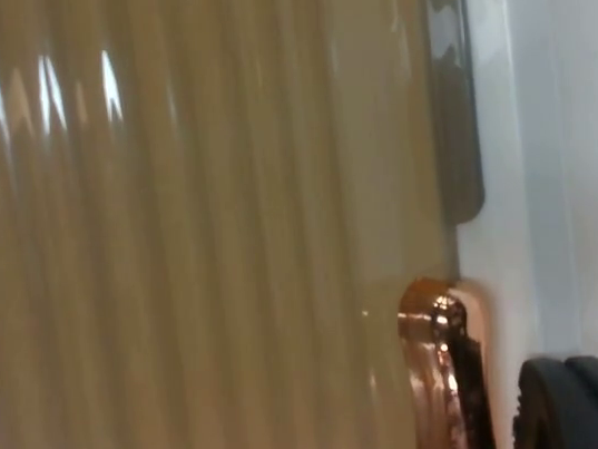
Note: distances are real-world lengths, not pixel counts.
[INFO] spatial distance the spot at pixel (590,376) to the spot at pixel (529,365): 10mm
[INFO] spatial distance the spot at pixel (596,423) to the spot at pixel (584,404): 6mm
[INFO] farther target (the spot at pixel (596,423), the spot at pixel (529,365)): The spot at pixel (529,365)
[INFO] depth of the spot at pixel (590,376): 109mm
[INFO] the spot at pixel (520,400) depth (from camera): 118mm
[INFO] depth of the spot at pixel (584,404): 99mm
